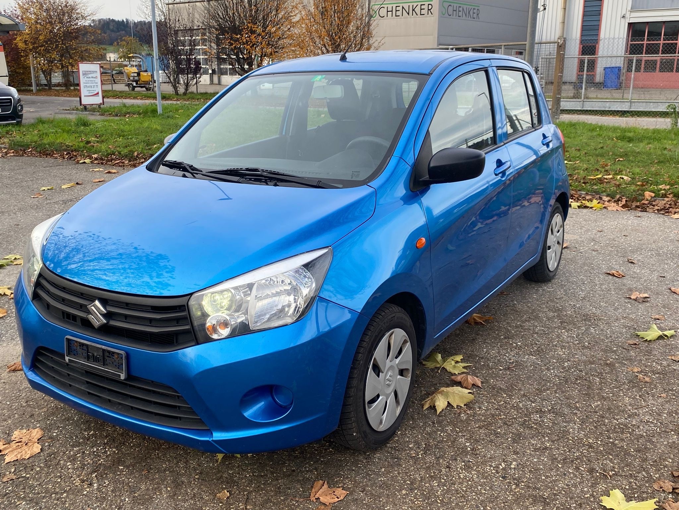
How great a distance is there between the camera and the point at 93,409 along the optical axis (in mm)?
2570

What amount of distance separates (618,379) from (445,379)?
1011 millimetres

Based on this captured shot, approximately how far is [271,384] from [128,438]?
3.57ft

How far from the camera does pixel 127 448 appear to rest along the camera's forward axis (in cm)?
295

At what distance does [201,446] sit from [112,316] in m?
0.62

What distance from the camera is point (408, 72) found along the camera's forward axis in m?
3.56

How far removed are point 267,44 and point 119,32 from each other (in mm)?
46880

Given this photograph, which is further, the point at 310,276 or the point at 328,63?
the point at 328,63

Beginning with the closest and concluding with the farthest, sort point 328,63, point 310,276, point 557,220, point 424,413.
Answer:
point 310,276, point 424,413, point 328,63, point 557,220

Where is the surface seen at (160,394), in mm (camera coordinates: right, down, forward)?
(-701, 546, 2438)

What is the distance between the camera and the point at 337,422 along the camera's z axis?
2592 mm

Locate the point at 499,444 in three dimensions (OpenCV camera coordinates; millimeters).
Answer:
(769, 909, 2986)

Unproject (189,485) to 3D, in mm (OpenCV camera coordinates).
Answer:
(-651, 1001, 2697)

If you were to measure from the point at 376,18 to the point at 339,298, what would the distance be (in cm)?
3651

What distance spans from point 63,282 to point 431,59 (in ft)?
7.78

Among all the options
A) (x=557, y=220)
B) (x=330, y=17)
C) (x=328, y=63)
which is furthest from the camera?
(x=330, y=17)

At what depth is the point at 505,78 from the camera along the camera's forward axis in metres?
4.32

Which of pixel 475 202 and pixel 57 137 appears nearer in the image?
pixel 475 202

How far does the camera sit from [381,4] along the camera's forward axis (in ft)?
119

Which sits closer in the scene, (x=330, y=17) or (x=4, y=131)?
(x=4, y=131)

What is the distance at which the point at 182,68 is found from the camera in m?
32.7

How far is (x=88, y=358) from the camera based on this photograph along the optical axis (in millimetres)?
2512

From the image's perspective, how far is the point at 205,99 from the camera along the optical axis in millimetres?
28312
